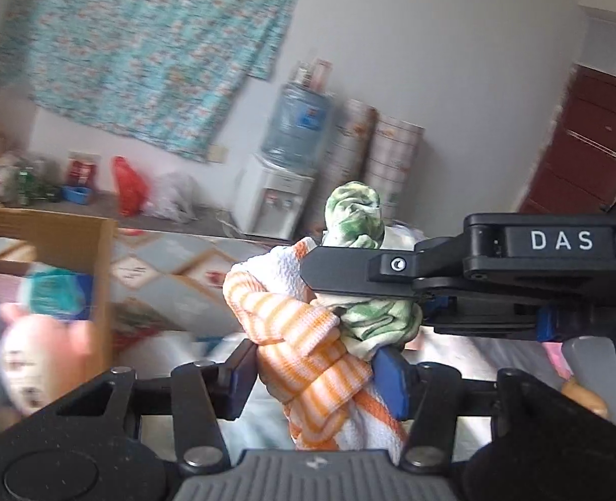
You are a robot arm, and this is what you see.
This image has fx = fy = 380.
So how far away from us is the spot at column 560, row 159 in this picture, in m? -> That's 2.403 m.
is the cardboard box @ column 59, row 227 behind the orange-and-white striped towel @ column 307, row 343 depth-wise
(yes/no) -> yes
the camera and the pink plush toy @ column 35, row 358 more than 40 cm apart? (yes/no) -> no
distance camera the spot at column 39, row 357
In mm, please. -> Depth: 229 mm.
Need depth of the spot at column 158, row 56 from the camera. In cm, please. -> The depth is 151.1 cm.
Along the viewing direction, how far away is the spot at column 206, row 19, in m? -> It's 1.504 m away.
